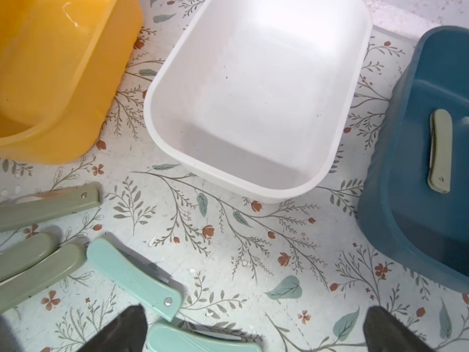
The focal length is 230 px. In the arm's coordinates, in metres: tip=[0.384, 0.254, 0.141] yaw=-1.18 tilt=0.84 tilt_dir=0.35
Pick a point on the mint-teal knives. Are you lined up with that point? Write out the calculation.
Mint-teal knives: pixel (205, 350)
Going straight down, the gripper lands at: (249, 302)
Gap right in the image ~ -0.036 m
Gap up in the image ~ -0.034 m
Image right, in the arm's axes = (cos(yaw), sin(yaw)) = (cos(-1.18), sin(-1.18)) = (0.381, -0.925)
Image up, in the arm's axes = (-sin(yaw), cos(yaw)) = (0.925, 0.381)
Move = gap right * image right + gap up * image up = -0.036 * (0.381, -0.925) + (-0.034) * (0.925, 0.381) = (-0.045, 0.020) m
Target = tip + move = (0.384, 0.254) + (-0.045, 0.020) = (0.339, 0.274) m
Distance to move = sqrt((-0.045)**2 + 0.020**2) = 0.049 m
Lined up (within 0.02 m)? 0.049 >= 0.02, so no
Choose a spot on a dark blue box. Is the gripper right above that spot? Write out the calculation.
Dark blue box: pixel (378, 201)
Going straight down, the gripper lands at: (249, 302)
Gap right in the image ~ 0.099 m
Gap up in the image ~ 0.073 m
Image right, in the arm's axes = (cos(yaw), sin(yaw)) = (cos(-1.18), sin(-1.18)) = (0.381, -0.925)
Image up, in the arm's axes = (-sin(yaw), cos(yaw)) = (0.925, 0.381)
Move = gap right * image right + gap up * image up = 0.099 * (0.381, -0.925) + 0.073 * (0.925, 0.381) = (0.105, -0.064) m
Target = tip + move = (0.384, 0.254) + (0.105, -0.064) = (0.489, 0.190) m
Distance to move = sqrt(0.105**2 + (-0.064)**2) = 0.123 m
Lined up (within 0.02 m)? 0.123 >= 0.02, so no
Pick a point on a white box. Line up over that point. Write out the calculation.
White box: pixel (157, 104)
Going straight down, the gripper lands at: (249, 302)
Gap right in the image ~ -0.084 m
Gap up in the image ~ 0.148 m
Image right, in the arm's axes = (cos(yaw), sin(yaw)) = (cos(-1.18), sin(-1.18)) = (0.381, -0.925)
Image up, in the arm's axes = (-sin(yaw), cos(yaw)) = (0.925, 0.381)
Move = gap right * image right + gap up * image up = -0.084 * (0.381, -0.925) + 0.148 * (0.925, 0.381) = (0.105, 0.134) m
Target = tip + move = (0.384, 0.254) + (0.105, 0.134) = (0.489, 0.388) m
Distance to move = sqrt(0.105**2 + 0.134**2) = 0.170 m
Already lined up (within 0.02 m)? 0.170 >= 0.02, so no
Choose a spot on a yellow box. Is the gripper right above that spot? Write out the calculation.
Yellow box: pixel (35, 136)
Going straight down, the gripper lands at: (249, 302)
Gap right in the image ~ -0.171 m
Gap up in the image ~ 0.112 m
Image right, in the arm's axes = (cos(yaw), sin(yaw)) = (cos(-1.18), sin(-1.18)) = (0.381, -0.925)
Image up, in the arm's axes = (-sin(yaw), cos(yaw)) = (0.925, 0.381)
Move = gap right * image right + gap up * image up = -0.171 * (0.381, -0.925) + 0.112 * (0.925, 0.381) = (0.038, 0.201) m
Target = tip + move = (0.384, 0.254) + (0.038, 0.201) = (0.422, 0.455) m
Distance to move = sqrt(0.038**2 + 0.201**2) = 0.205 m
Lined up (within 0.02 m)? 0.205 >= 0.02, so no
